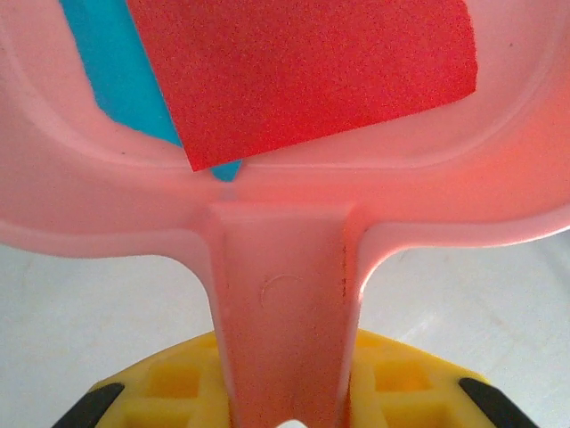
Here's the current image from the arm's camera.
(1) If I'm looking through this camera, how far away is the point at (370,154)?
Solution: 8.1 cm
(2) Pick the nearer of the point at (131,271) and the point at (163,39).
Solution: The point at (163,39)
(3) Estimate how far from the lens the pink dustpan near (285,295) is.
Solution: 6.6 cm
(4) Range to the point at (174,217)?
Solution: 6.4 cm
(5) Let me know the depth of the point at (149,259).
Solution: 27.7 cm
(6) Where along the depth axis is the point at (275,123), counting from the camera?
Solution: 7.9 cm
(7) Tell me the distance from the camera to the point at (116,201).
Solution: 6.9 cm
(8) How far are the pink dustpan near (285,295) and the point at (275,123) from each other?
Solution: 3.8 cm
